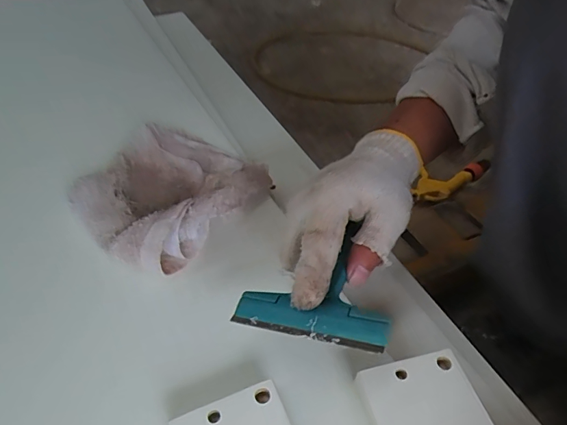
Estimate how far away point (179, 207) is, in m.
0.379
